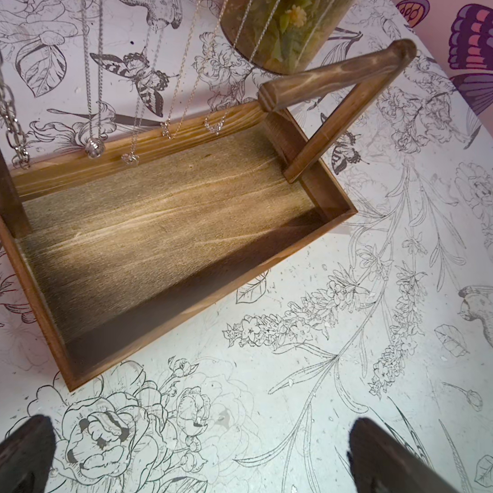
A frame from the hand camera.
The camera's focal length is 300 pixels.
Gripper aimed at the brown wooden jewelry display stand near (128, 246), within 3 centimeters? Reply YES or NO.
NO.
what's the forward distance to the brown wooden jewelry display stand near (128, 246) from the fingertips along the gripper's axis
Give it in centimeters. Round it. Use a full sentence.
In the gripper's forward direction, the gap from the tips to the brown wooden jewelry display stand near (128, 246) measures 18 centimeters.
